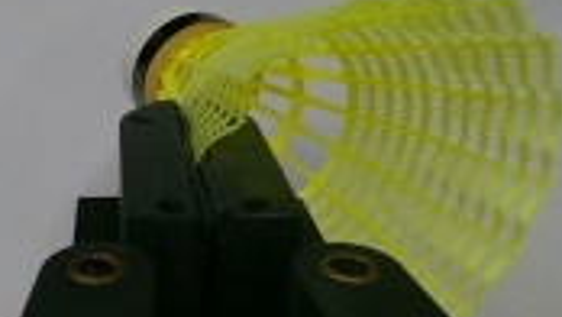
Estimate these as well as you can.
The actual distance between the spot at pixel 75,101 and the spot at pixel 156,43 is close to 3.5 inches.
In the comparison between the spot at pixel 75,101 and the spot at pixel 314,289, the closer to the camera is the spot at pixel 314,289.
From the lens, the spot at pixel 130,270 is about 2.9 inches away.
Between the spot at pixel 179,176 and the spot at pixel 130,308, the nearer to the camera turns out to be the spot at pixel 130,308.
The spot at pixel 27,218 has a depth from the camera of 7.2 inches.
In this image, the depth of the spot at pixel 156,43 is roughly 5.1 inches.
